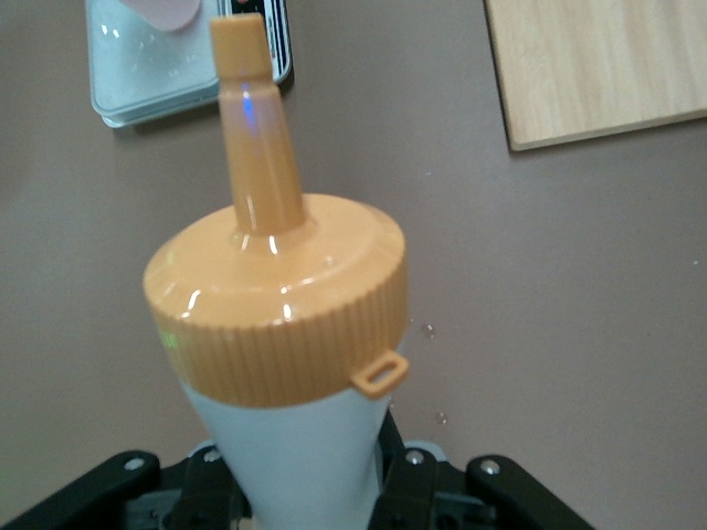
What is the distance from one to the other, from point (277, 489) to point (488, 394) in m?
0.269

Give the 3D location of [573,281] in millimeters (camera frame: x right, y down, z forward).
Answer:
(166, 11, 325)

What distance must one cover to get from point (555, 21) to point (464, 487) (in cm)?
35.9

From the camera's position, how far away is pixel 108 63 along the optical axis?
0.409 m

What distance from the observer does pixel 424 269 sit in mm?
353

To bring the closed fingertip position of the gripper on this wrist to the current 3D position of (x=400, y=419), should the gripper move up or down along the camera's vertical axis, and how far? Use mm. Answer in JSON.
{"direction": "down", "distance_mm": 64}

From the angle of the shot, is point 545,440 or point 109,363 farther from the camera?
point 109,363

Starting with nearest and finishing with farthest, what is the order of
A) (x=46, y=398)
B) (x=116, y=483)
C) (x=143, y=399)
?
1. (x=116, y=483)
2. (x=143, y=399)
3. (x=46, y=398)

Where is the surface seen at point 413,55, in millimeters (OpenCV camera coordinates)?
(51, -186, 375)

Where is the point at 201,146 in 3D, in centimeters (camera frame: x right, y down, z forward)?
(-15.2, -11.8, 41.8)

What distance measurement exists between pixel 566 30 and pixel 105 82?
1.353 feet

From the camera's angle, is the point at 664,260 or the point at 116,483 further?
the point at 664,260

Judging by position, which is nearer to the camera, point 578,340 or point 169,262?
point 169,262

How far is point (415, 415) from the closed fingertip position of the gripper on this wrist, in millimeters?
198

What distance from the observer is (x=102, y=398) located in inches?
16.37

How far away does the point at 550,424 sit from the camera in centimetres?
31.9

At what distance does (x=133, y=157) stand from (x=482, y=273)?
363 millimetres

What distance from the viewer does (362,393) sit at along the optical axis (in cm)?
7.9

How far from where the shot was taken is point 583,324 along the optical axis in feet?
1.052

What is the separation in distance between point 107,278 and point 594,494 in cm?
46.7

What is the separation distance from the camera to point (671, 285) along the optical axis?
0.309 m

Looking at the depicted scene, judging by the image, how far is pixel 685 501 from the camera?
29.4 centimetres

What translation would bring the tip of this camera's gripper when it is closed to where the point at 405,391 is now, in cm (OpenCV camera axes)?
(5.1, 4.2, 18.3)

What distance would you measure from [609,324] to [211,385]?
1.062 feet

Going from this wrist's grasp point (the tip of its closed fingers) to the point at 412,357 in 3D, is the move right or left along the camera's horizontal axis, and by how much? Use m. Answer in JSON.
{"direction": "right", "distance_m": 0.057}

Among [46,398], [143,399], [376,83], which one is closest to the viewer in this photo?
[376,83]

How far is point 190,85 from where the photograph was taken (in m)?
0.385
